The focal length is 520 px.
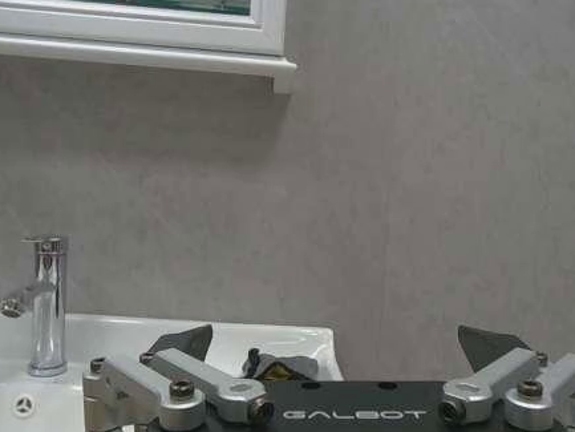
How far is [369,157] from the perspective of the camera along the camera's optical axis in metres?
0.798

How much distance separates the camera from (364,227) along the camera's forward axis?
0.797 meters

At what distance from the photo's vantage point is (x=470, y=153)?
2.628ft

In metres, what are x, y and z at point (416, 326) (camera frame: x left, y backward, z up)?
(-0.202, -0.800, -0.173)

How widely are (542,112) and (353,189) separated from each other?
33.0 centimetres

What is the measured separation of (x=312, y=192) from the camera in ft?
2.609

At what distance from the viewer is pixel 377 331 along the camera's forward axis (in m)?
0.798

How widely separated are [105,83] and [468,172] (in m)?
0.573

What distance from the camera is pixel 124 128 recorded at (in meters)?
0.786

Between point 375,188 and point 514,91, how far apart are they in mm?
274

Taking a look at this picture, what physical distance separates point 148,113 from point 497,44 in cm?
55.6

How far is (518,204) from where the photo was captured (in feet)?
2.633

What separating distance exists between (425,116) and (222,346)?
1.532ft

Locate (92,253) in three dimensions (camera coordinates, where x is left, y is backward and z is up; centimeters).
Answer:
(29.1, -78.4, -5.6)

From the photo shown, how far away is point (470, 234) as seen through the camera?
80.1cm

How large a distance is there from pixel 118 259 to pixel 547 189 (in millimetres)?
677

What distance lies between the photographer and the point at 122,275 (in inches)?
30.94

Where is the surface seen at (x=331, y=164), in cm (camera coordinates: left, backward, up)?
(-6.8, -79.6, 8.0)
